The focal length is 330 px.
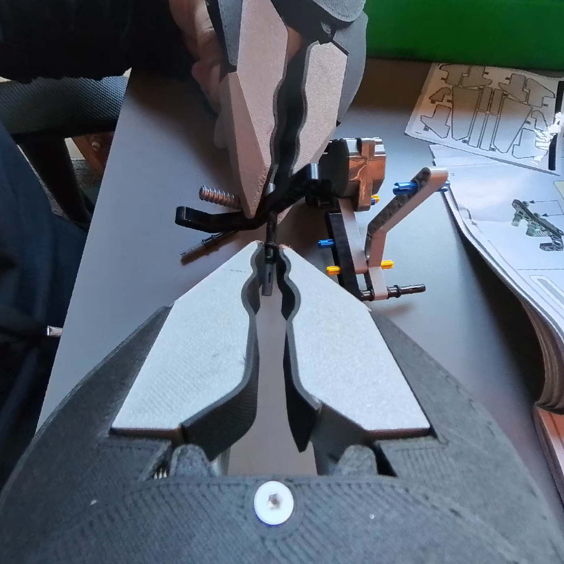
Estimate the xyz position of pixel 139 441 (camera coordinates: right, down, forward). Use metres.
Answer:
(-0.027, 0.030, 0.062)

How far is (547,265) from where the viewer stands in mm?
189

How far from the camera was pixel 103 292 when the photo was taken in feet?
0.634

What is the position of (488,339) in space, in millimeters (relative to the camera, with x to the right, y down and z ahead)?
(114, 32, 187)

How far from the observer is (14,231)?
0.711 ft

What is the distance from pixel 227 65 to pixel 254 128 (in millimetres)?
29

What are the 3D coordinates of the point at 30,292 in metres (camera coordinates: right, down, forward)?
(-0.177, 0.007, 0.223)

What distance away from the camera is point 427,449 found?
62mm

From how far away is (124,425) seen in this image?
0.209 feet

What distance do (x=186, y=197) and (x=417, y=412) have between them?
202 millimetres

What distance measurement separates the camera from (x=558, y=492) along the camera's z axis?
157 millimetres

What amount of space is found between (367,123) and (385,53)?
0.279 ft

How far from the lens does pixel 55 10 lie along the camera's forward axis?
24.9cm

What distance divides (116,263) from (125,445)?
165 millimetres

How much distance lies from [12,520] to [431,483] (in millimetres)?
68

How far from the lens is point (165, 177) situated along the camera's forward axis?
0.232 m

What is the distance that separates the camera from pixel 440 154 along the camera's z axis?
245 millimetres
